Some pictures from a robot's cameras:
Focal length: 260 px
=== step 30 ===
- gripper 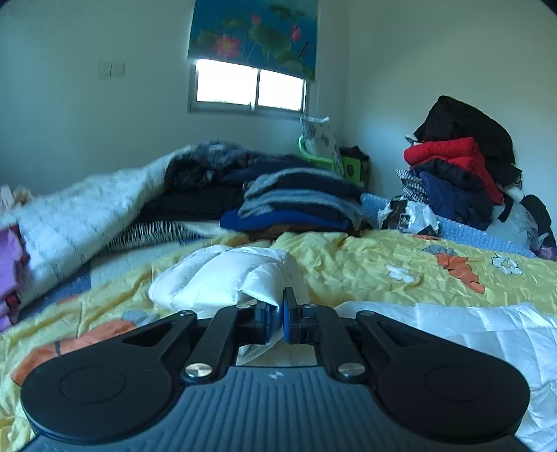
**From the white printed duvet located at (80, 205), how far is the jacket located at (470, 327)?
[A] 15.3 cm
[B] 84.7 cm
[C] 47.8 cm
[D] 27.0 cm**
[B]

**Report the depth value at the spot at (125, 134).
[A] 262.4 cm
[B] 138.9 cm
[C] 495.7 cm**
[B]

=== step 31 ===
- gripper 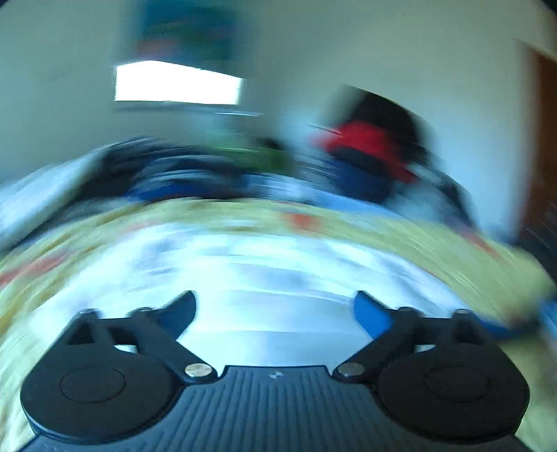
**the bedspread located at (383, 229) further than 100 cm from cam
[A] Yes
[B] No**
[B]

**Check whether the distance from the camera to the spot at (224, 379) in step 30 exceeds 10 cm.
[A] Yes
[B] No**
[B]

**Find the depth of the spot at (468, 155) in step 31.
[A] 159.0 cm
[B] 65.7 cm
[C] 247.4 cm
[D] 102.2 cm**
[A]

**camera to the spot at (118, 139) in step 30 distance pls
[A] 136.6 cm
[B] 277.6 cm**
[A]

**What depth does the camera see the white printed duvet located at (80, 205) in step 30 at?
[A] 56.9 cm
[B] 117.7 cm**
[A]

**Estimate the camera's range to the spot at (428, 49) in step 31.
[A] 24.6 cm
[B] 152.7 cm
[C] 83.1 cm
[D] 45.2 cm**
[B]

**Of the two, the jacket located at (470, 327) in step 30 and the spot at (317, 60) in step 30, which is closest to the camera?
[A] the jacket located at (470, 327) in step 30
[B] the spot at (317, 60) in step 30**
[A]

